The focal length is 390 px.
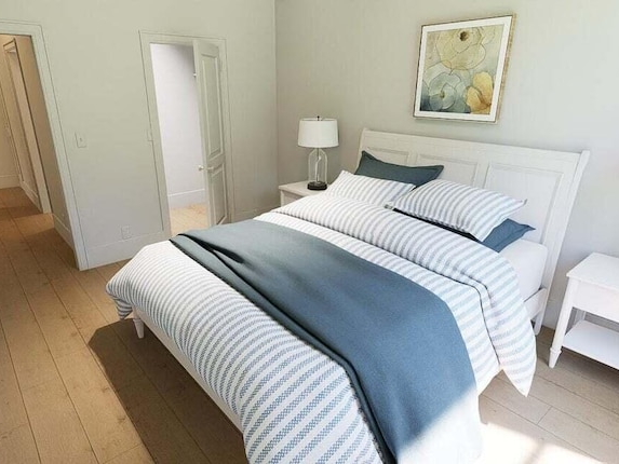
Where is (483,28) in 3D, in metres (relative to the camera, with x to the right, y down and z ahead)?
(1.08, -1.27, 2.50)

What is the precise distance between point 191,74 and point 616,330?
4.73 m

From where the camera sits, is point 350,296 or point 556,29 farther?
point 556,29

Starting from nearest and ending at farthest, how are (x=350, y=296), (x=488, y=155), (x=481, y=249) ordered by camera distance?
(x=350, y=296) → (x=481, y=249) → (x=488, y=155)

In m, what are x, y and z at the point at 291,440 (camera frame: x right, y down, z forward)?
(-0.06, 0.64, 1.20)

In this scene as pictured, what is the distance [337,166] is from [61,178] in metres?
2.35

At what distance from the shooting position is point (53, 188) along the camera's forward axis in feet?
12.5

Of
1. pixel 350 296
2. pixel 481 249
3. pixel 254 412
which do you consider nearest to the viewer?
pixel 254 412

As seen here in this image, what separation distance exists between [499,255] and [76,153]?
10.2ft

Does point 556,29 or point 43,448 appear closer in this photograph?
point 43,448

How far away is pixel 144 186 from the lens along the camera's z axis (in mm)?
3520

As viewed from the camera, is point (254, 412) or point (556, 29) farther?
point (556, 29)

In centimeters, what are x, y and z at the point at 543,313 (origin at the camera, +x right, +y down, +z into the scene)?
(150, 52, 258)

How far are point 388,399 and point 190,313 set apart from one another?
867mm

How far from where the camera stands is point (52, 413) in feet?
6.20

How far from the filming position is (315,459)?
3.90 feet

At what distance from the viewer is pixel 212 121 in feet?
11.4

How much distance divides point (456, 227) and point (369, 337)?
1096 mm

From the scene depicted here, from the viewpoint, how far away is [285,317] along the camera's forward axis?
1.56 m

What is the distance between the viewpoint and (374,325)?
1485 millimetres

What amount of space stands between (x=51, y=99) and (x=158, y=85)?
185 centimetres

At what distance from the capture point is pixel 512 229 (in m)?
2.31

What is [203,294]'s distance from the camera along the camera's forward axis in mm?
1724
